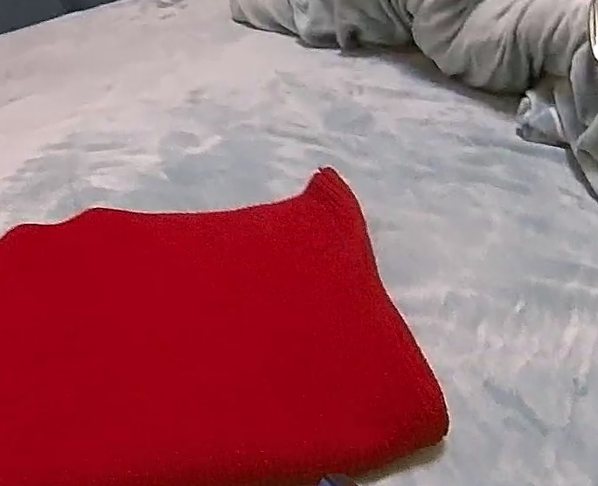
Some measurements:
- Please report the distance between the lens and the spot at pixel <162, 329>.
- 46.9 cm
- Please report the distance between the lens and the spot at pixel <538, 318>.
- 49.9 cm
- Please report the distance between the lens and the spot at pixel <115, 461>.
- 37.6 cm
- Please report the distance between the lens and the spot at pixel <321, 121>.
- 79.1 cm
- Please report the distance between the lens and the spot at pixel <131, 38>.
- 117.1 cm
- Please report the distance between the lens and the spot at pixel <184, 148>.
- 77.3 cm
